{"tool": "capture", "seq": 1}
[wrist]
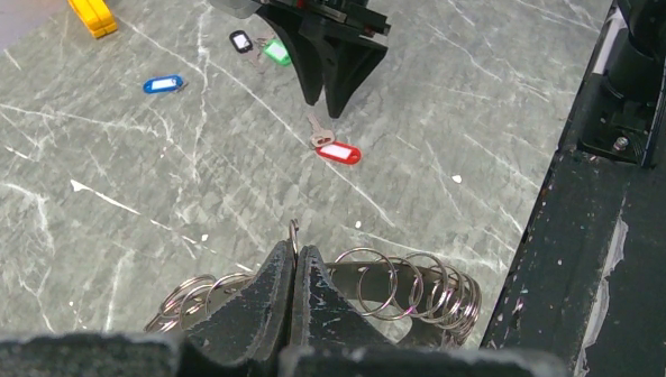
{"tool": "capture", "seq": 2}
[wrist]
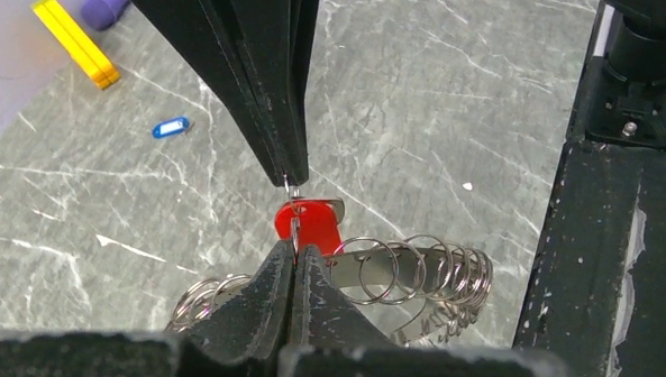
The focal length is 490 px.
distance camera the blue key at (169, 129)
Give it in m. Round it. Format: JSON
{"answer_m": 0.60}
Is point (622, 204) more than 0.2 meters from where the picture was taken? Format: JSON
{"answer": true}
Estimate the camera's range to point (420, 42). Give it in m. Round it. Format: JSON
{"answer_m": 0.60}
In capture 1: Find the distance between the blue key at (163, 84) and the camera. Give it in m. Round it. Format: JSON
{"answer_m": 0.58}
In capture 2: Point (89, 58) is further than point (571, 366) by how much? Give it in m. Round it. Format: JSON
{"answer_m": 0.29}
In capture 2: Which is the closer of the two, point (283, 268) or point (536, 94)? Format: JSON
{"answer": "point (283, 268)"}
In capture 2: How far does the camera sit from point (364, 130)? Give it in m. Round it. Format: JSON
{"answer_m": 0.54}
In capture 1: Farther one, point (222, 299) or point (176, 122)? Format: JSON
{"answer": "point (176, 122)"}
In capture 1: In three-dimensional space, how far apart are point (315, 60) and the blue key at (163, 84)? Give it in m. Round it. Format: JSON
{"answer_m": 0.24}
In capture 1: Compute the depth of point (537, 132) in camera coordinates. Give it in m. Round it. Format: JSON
{"answer_m": 0.49}
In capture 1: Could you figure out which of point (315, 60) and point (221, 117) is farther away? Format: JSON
{"answer": "point (221, 117)"}
